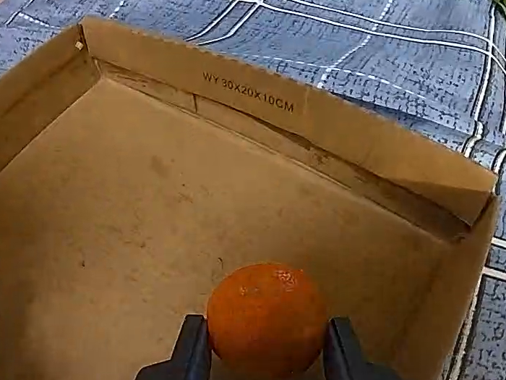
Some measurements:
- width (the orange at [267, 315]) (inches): 1.3
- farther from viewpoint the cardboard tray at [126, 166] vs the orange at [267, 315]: cardboard tray
